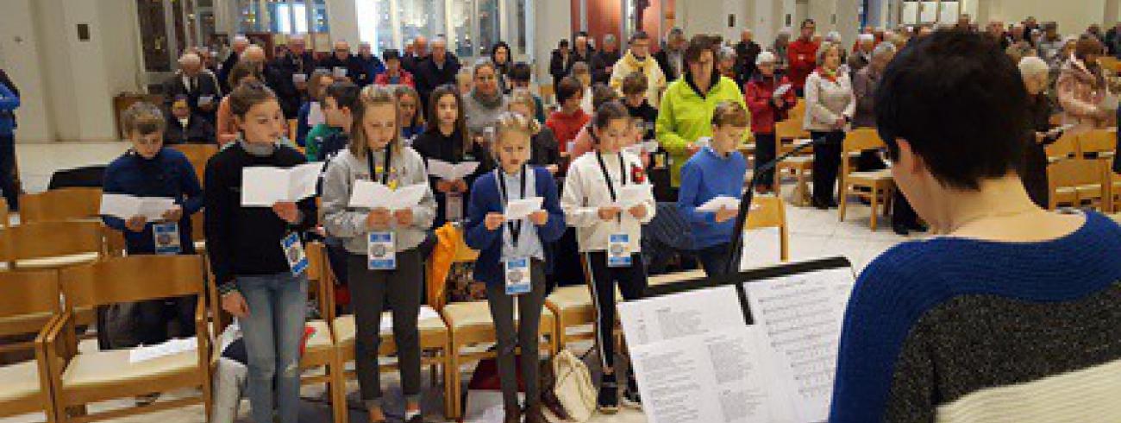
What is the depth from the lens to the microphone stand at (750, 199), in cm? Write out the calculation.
Opposite edges: (814, 138), (727, 273)
True size parallel to the image plane: about 29.8 cm
Size in pixels = sqrt((814 - 727)^2 + (273 - 138)^2) = 161 px
Focal length: about 860 px
Depth = focal length * true size / size in pixels = 860 * 29.8 / 161 = 159.2 cm
